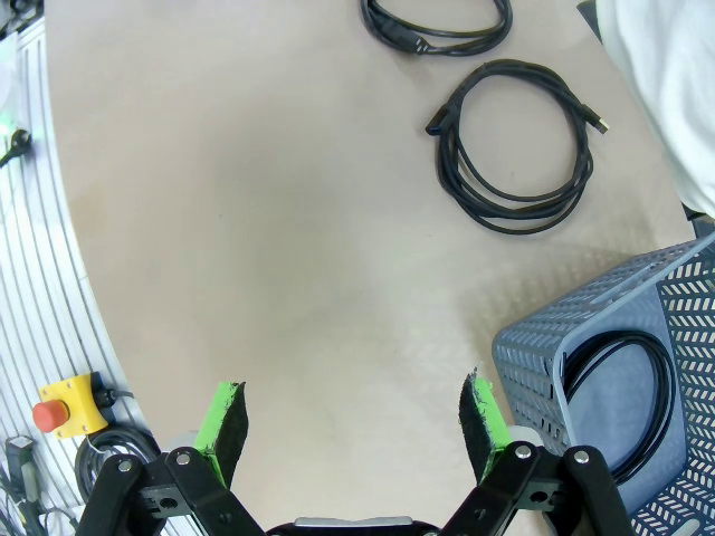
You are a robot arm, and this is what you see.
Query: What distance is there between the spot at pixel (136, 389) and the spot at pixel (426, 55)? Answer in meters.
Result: 0.408 m or so.
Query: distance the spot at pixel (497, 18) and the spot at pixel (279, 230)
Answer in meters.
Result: Straight line: 0.316 m.
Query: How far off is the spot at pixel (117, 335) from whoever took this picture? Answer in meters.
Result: About 0.318 m from the camera.
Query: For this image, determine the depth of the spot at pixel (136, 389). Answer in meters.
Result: 0.316 m.
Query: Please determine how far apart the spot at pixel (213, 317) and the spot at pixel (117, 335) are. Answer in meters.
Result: Straight line: 0.098 m.
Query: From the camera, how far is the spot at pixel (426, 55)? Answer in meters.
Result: About 0.341 m.
